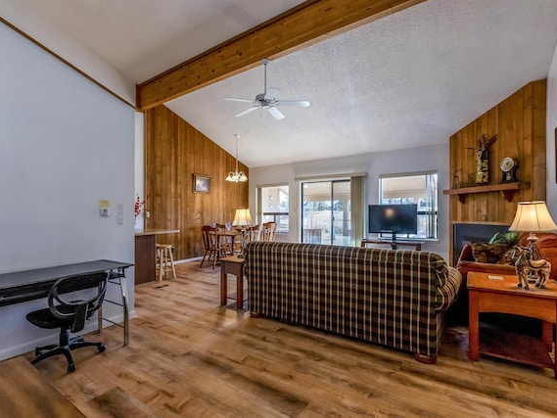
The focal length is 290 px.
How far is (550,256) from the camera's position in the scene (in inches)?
105

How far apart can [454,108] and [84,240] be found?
18.1ft

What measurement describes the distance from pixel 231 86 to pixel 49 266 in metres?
3.84

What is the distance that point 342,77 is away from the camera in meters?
4.46

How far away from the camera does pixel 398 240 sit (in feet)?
21.2

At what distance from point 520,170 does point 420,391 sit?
3.87 meters

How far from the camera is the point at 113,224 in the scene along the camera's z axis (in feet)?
10.5

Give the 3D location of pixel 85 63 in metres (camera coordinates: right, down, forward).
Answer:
(-1.94, -1.47, 2.98)

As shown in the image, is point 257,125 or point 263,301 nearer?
point 263,301

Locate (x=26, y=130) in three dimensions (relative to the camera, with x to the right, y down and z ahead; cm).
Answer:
(-216, -67, 254)

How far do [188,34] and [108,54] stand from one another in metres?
0.90

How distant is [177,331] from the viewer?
2935mm

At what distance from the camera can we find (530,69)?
3825mm

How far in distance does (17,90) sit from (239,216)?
7.94 ft

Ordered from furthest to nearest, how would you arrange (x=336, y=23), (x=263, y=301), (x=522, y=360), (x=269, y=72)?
(x=269, y=72) → (x=263, y=301) → (x=336, y=23) → (x=522, y=360)

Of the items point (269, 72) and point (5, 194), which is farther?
point (269, 72)

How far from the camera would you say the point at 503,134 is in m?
4.48

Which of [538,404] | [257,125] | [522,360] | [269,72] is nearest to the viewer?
[538,404]

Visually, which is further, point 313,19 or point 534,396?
point 313,19

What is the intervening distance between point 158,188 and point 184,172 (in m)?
0.82

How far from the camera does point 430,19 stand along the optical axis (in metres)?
3.25

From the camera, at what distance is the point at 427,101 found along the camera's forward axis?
15.5 ft

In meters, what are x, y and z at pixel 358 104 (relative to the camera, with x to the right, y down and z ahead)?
(1.39, -1.81, 5.08)
